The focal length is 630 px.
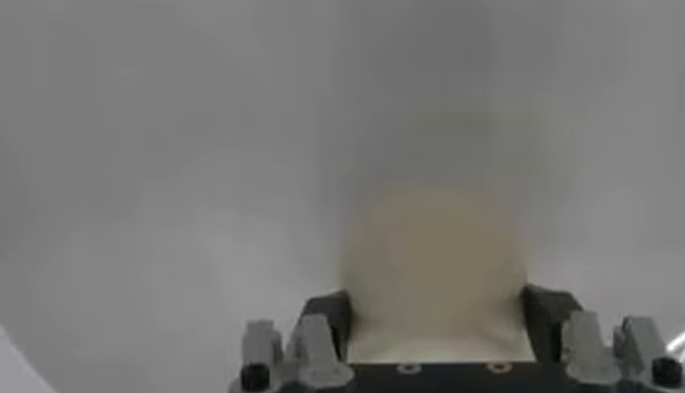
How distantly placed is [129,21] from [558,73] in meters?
0.155

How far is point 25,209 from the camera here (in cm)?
21.9

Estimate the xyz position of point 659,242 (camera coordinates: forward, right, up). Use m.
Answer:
(0.246, 0.131, -0.019)

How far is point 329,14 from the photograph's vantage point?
220 millimetres

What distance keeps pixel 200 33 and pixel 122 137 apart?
0.144 feet

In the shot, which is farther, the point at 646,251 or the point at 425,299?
the point at 646,251

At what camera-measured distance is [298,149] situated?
8.94 inches

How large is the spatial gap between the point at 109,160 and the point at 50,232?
0.031 meters

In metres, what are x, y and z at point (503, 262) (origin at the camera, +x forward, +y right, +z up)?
(0.219, 0.058, -0.024)

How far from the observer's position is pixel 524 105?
9.15 inches

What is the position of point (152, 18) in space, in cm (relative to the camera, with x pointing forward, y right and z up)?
(21.4, -6.3, 6.0)

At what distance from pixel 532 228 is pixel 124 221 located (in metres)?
0.149

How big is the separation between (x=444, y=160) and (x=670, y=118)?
0.095 m

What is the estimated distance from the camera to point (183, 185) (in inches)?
8.83

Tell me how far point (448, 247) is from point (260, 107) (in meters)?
0.083

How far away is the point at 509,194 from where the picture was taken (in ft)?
0.777

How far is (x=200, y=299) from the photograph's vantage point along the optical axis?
0.757ft

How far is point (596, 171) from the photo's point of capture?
0.239 metres

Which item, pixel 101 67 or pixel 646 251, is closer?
pixel 101 67

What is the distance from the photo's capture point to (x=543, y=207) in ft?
0.786
